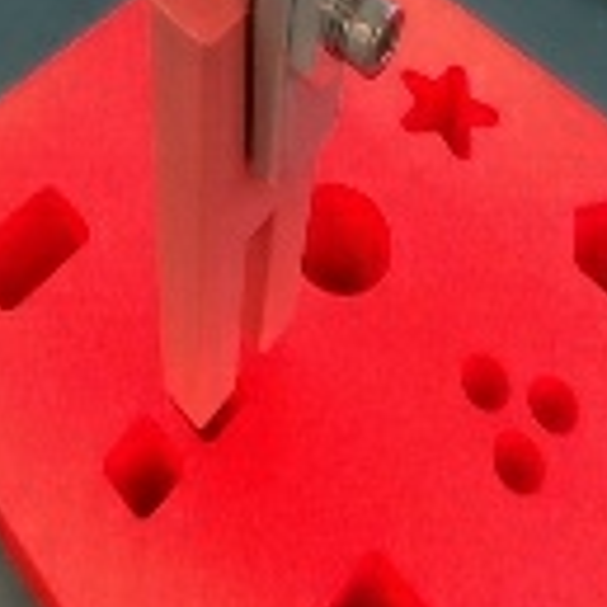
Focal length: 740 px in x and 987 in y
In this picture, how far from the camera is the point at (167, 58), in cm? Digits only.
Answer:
12.2
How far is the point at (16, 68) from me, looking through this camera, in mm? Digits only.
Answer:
330
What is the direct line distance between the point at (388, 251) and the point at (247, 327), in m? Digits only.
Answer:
0.070
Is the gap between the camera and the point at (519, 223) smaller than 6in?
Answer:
nope
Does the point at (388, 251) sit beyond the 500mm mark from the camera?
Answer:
nope
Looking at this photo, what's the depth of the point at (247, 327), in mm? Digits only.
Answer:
197
